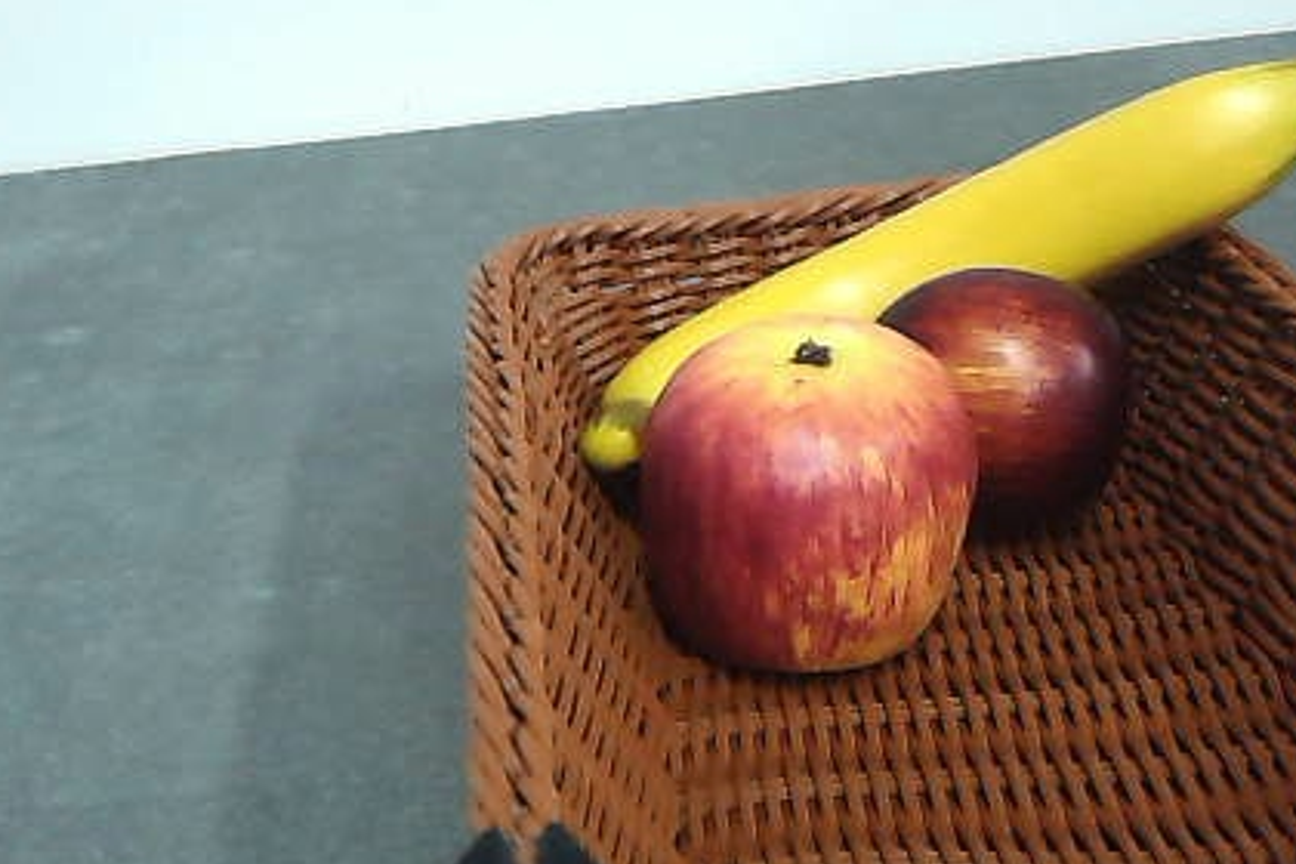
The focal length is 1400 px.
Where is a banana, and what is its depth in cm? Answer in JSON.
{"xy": [998, 223], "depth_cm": 35.4}
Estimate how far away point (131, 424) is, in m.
0.459
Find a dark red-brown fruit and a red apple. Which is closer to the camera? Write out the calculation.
Dark red-brown fruit: pixel (1013, 387), depth ≈ 31.0 cm
Red apple: pixel (803, 489), depth ≈ 26.9 cm
Compare the depths: 26.9 < 31.0
Closer to the camera: red apple
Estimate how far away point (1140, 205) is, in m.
0.341
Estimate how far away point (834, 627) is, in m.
0.284
